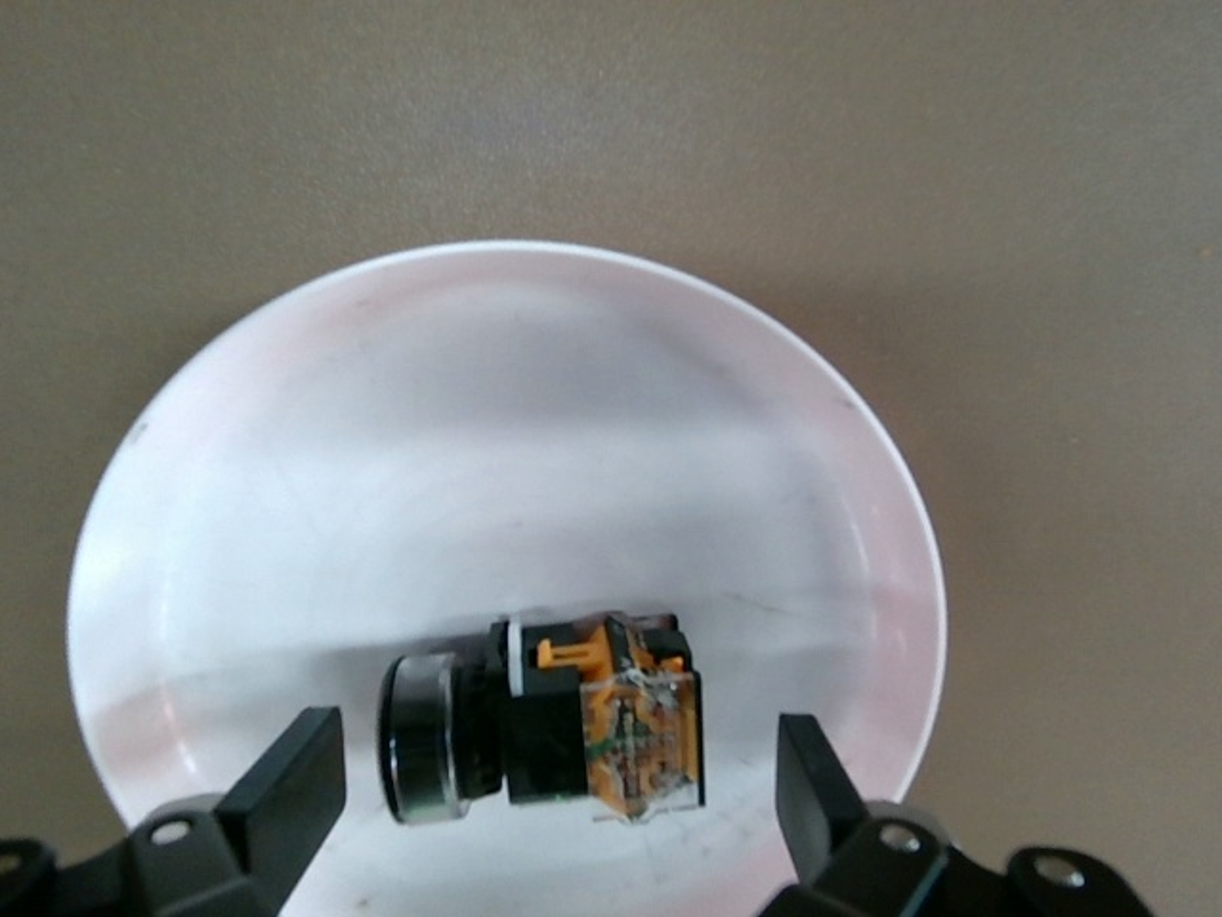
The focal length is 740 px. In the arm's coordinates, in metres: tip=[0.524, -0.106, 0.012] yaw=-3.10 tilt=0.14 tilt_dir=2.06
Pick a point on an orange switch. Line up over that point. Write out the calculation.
Orange switch: pixel (545, 732)
Where the gripper would land: (567, 731)
Error right in the image ≈ -0.004 m
Error up in the image ≈ 0.009 m
Image right, in the arm's axes = (cos(yaw), sin(yaw)) = (cos(-3.10), sin(-3.10)) = (-0.999, -0.042)
Image up, in the arm's axes = (-sin(yaw), cos(yaw)) = (0.042, -0.999)
Move = error right × image right + error up × image up = -0.004 × (-0.999, -0.042) + 0.009 × (0.042, -0.999) = (0.004, -0.009) m
Goal = tip + move = (0.524, -0.106) + (0.004, -0.009) = (0.528, -0.115) m
Distance to move = √(0.004² + (-0.009)²) = 0.010 m
Already lined up (within 0.02 m)? 0.010 < 0.02, so yes
